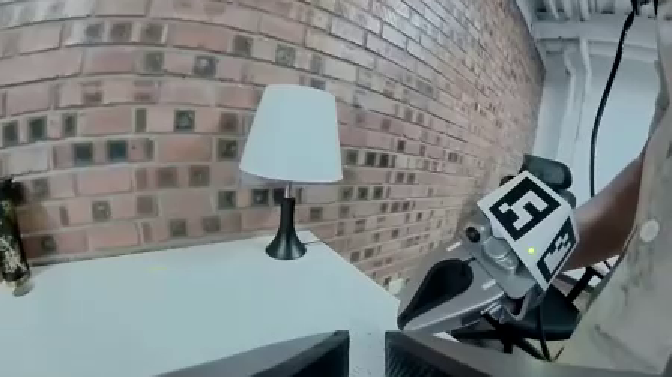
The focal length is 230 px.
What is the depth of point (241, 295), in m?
0.351
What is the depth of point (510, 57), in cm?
120.2
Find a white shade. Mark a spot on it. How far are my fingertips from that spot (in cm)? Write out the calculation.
Where the fingertips would meet: pixel (377, 327), depth ≈ 11.0 cm
White shade: pixel (293, 135), depth ≈ 36.7 cm
Forward = object depth - fingertip depth = 36.7 - 11.0 = 25.7 cm
Right of the fingertips ≈ -12.5 cm
Down from the fingertips ≈ -20.5 cm
Total distance = √(forward² + right² + down²) = √(25.7² + (-12.5)² + (-20.5)²) = 35.2 cm
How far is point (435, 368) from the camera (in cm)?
6.7
